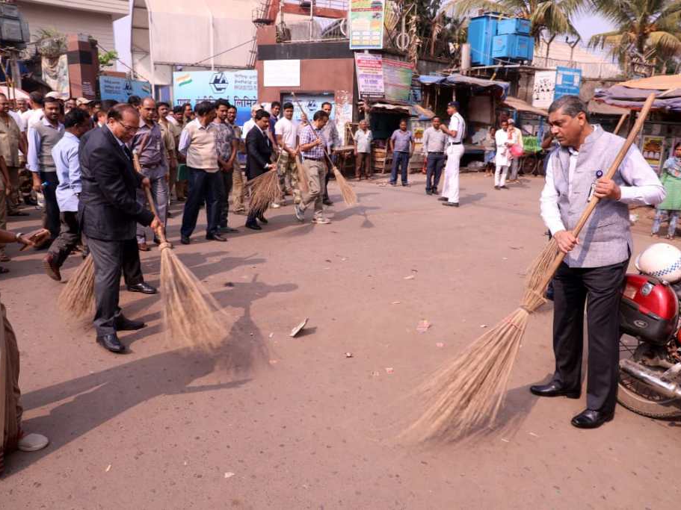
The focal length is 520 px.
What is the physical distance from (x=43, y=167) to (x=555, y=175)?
5715 millimetres

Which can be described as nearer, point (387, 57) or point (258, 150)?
point (258, 150)

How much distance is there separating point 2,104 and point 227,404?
6.40 metres

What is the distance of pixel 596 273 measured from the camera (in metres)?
2.83

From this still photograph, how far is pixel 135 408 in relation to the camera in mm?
3083

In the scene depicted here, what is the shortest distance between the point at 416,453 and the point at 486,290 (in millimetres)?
2965

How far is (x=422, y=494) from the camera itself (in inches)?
94.9

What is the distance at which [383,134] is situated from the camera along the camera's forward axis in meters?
17.5

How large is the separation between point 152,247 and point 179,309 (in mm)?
3160

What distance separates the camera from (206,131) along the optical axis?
6.73 meters

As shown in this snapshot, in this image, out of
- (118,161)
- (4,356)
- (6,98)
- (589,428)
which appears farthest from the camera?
(6,98)

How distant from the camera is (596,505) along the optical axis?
2.38 metres

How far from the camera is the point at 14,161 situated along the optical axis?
746 centimetres

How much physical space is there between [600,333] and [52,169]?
19.9 feet

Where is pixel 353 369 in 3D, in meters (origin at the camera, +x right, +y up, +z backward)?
(0.09, -0.81, -3.64)

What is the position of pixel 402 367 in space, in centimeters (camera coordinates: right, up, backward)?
(44, -80, -367)

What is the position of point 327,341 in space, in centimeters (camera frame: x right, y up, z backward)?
(-10, -69, -409)

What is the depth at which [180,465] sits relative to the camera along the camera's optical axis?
2583 mm

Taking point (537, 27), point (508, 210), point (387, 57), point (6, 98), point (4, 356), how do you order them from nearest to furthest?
point (4, 356), point (6, 98), point (508, 210), point (387, 57), point (537, 27)

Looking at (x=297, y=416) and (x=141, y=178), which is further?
(x=141, y=178)

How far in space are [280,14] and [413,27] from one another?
15.9 feet

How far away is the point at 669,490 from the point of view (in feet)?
8.22

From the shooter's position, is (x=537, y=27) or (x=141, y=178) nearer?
(x=141, y=178)
